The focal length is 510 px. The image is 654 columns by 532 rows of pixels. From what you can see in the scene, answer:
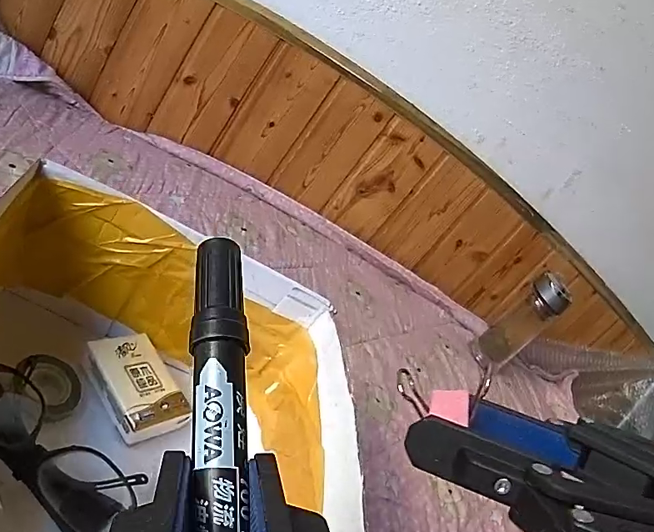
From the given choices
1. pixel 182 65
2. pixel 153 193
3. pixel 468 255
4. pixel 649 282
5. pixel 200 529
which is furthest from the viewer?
pixel 649 282

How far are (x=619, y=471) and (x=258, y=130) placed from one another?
2.010 ft

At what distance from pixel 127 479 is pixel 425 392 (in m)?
0.427

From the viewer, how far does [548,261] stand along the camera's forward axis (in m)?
0.855

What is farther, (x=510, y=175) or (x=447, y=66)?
(x=510, y=175)

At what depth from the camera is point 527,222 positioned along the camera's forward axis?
31.73 inches

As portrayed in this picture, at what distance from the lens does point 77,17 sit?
0.557 metres

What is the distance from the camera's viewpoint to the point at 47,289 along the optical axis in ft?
1.104

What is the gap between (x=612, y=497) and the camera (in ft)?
0.392

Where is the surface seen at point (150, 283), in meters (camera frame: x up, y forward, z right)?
(-0.011, 0.346, -0.124)

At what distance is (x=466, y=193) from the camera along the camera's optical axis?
2.527ft

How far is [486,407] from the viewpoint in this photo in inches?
7.88

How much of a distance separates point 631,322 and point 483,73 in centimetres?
63.6

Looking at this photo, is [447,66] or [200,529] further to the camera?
[447,66]

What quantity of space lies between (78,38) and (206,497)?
0.660 metres

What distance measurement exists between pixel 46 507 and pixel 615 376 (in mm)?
1145

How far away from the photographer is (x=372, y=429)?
0.501 metres

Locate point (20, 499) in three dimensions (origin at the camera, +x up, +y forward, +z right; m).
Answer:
(-0.133, 0.233, -0.173)

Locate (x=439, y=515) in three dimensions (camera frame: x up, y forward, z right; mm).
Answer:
(-244, 468, 124)

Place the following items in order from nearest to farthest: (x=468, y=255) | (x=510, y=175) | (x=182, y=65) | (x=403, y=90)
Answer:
1. (x=182, y=65)
2. (x=403, y=90)
3. (x=510, y=175)
4. (x=468, y=255)

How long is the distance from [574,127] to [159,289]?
2.228ft

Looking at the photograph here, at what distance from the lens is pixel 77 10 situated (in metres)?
0.553

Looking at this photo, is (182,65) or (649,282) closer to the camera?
(182,65)
